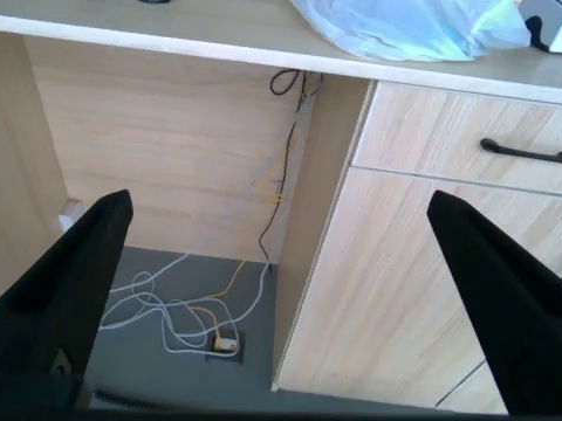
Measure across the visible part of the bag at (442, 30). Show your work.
True size: about 23.3 cm
Endpoints: (316, 30), (527, 30)
Size in the image = 527 - 316 = 211 px
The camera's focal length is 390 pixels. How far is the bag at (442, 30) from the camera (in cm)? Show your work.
Distance = focal length * true size / size in the image = 390 * 23.3 / 211 = 43.1 cm
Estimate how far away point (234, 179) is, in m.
1.172
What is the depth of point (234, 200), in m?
1.232
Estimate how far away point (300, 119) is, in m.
1.013
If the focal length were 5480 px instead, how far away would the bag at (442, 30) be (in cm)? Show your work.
Distance = focal length * true size / size in the image = 5480 * 23.3 / 211 = 605.1 cm
